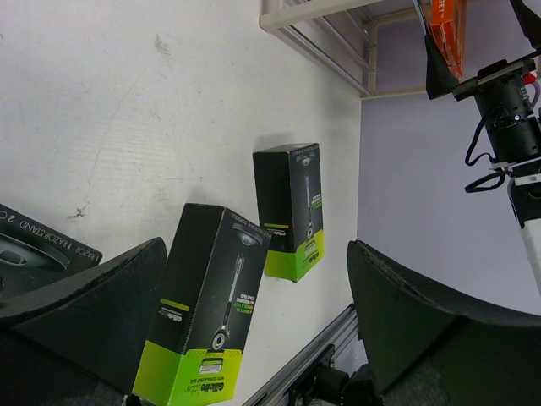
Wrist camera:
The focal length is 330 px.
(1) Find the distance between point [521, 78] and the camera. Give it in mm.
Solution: Maybe 422 millimetres.
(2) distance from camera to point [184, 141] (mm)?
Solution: The depth is 344 millimetres.
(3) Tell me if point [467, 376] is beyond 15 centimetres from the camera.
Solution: No.
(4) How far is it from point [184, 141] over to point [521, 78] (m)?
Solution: Approximately 0.431 metres.
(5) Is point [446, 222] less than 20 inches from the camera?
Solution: No.
